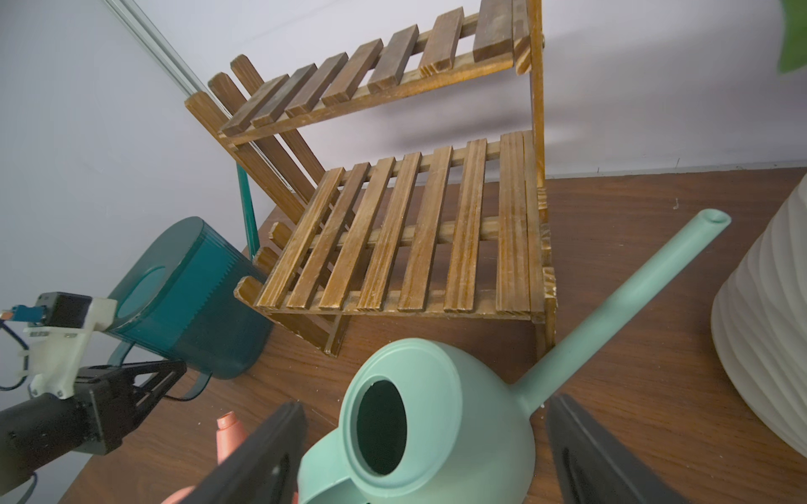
You're looking through the wrist camera. How would you move to aim straight at the mint green plastic watering can in cm? Answer in JSON. Count right and up as positive. Answer: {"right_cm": 1.0, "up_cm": -6.8}
Given the gripper's current pointing direction, how far ahead of the fingertips is the mint green plastic watering can in cm? Answer in JSON. Answer: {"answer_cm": 3.5}
Checking alignment with the white ribbed pot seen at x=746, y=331: does the arm go left or right? Answer in JSON. Answer: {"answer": "right"}
